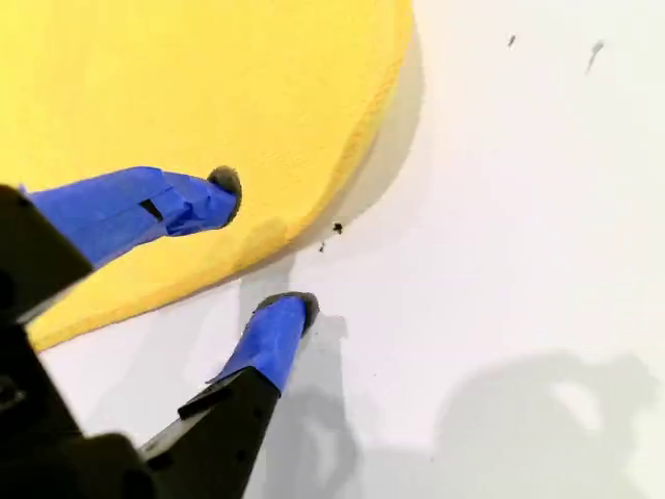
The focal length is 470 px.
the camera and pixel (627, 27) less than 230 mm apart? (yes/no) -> yes
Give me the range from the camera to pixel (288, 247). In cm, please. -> about 16.5 cm
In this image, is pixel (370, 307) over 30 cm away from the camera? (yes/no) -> no
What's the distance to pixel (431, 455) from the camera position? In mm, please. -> about 132 mm
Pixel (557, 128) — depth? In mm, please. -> about 129 mm
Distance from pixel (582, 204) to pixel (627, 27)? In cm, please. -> about 5.0 cm
